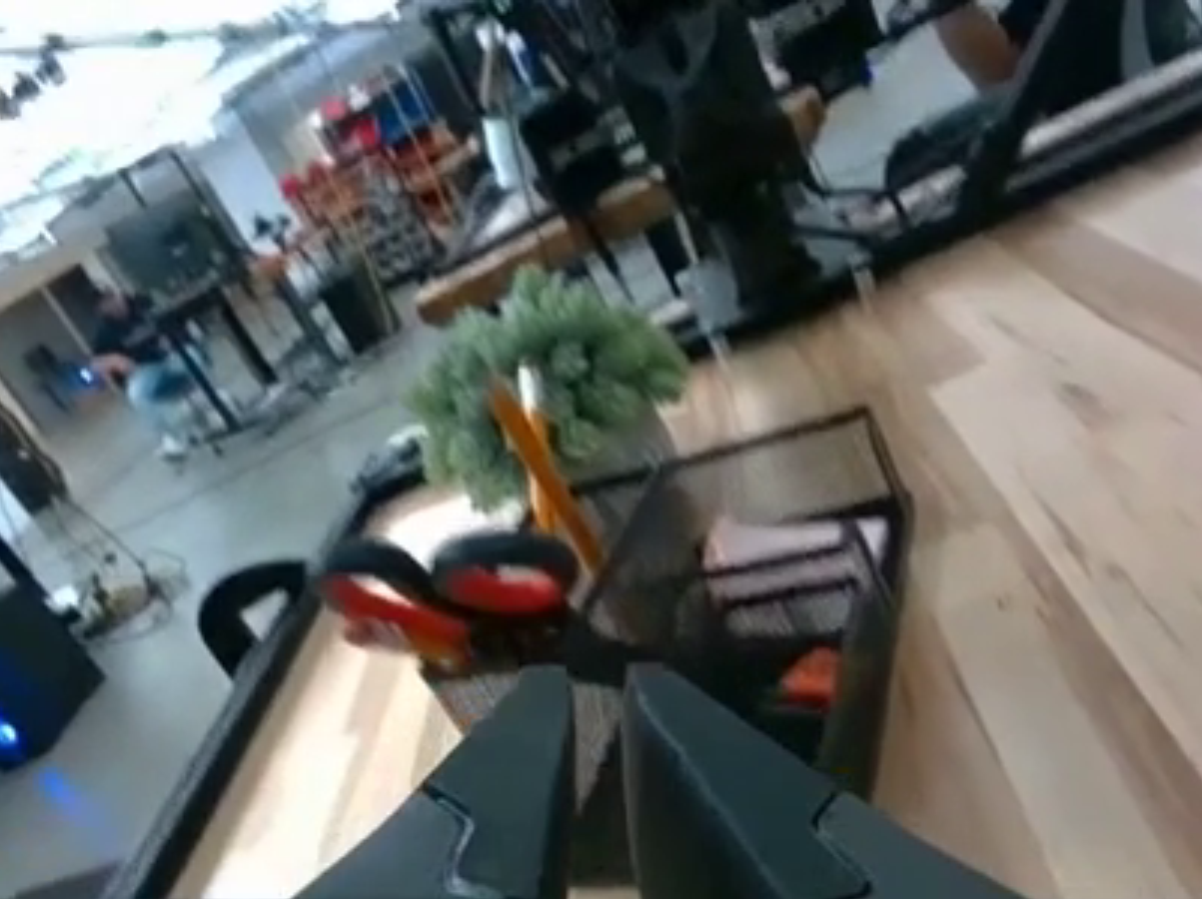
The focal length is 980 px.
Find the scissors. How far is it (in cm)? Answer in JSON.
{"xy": [475, 603], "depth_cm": 25.9}
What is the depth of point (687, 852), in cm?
7.8
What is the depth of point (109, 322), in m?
5.33
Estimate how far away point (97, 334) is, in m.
5.32
